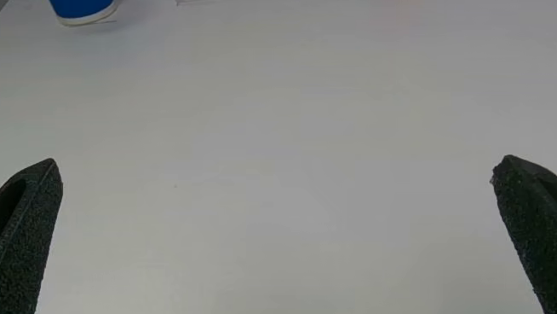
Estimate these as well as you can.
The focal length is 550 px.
- the point at (93, 13) camera range (cm): 53
- range the point at (118, 192) to the point at (335, 217) (cm): 13
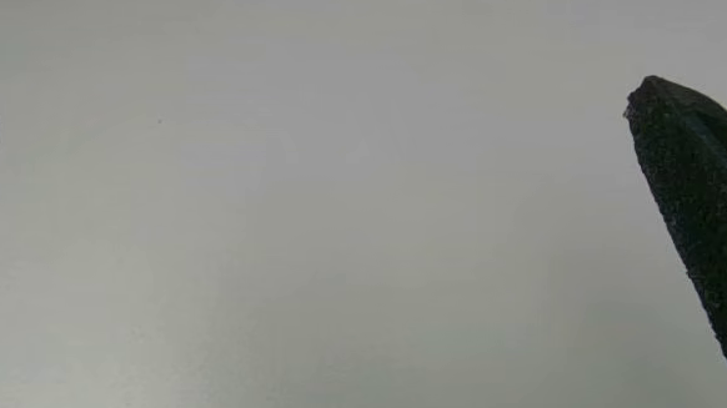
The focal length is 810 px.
- the point at (382, 107) camera range (cm): 32
- range the point at (49, 252) to the point at (85, 72) (cm): 10
